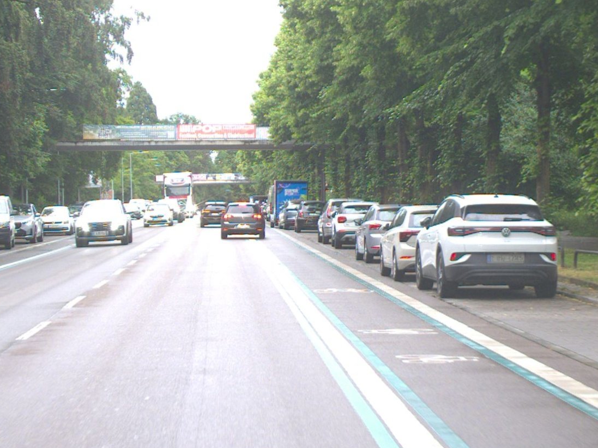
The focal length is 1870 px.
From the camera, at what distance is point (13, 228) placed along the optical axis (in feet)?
222

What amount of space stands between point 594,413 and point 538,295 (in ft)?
54.5

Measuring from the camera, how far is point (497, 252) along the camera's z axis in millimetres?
28584

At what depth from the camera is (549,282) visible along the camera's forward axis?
29126 mm

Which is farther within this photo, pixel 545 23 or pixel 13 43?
pixel 13 43

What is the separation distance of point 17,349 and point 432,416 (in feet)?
22.4

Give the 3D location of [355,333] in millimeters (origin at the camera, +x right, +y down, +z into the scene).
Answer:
(638, 1241, 21202)

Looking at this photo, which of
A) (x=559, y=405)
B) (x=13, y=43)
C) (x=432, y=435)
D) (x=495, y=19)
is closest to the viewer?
(x=432, y=435)

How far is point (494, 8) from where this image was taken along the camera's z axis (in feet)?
132

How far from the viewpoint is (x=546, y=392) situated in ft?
48.8

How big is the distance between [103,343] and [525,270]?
33.3 ft

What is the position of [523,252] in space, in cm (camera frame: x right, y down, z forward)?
(342, 43, 2862)

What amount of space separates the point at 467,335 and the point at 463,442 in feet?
30.7

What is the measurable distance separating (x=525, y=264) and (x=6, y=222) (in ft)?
135

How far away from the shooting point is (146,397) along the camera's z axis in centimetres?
1425

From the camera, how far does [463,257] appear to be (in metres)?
28.5

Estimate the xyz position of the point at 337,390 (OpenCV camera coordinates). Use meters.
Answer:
(0.30, 1.32, 14.87)

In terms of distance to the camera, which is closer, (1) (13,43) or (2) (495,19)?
(2) (495,19)

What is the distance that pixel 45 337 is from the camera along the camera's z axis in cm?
2058

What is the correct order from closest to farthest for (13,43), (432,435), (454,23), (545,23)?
(432,435)
(545,23)
(454,23)
(13,43)

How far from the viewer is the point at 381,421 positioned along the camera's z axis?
42.5ft

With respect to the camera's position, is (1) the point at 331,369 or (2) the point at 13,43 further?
(2) the point at 13,43

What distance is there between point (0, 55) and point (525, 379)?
45.8 metres
